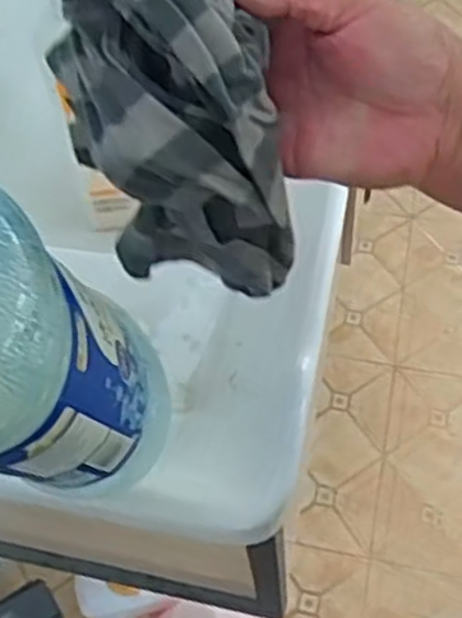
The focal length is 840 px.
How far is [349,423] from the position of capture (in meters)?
1.33

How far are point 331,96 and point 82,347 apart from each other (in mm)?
147

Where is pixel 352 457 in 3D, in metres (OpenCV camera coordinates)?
(0.186, 0.226, 1.315)

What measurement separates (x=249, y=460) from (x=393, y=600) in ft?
2.82

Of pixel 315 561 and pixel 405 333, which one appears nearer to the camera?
pixel 315 561

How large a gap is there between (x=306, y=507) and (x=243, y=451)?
0.86 m

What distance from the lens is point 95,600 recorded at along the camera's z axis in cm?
102.5

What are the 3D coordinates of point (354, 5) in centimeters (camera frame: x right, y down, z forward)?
(4.8, -11.9, 32.0)

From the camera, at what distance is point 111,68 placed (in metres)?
0.31

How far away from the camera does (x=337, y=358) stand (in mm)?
1382

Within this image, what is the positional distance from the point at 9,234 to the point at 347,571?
1.06 meters

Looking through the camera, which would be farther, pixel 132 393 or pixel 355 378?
pixel 355 378

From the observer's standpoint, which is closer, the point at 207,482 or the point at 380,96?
the point at 380,96

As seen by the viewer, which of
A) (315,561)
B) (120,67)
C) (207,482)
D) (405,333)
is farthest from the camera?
(405,333)

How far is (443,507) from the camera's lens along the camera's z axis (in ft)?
4.19

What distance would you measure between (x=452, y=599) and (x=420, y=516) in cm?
11.8

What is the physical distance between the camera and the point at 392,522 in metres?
1.27

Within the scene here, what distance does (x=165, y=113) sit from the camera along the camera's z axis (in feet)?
1.02

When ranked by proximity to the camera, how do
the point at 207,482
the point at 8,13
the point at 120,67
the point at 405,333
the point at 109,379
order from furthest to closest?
1. the point at 405,333
2. the point at 8,13
3. the point at 207,482
4. the point at 109,379
5. the point at 120,67

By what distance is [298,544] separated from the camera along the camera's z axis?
125.8cm

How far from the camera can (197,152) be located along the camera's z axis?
317mm

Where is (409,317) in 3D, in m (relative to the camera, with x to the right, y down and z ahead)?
(0.298, 0.013, 1.415)

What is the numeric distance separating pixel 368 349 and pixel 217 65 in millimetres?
1121
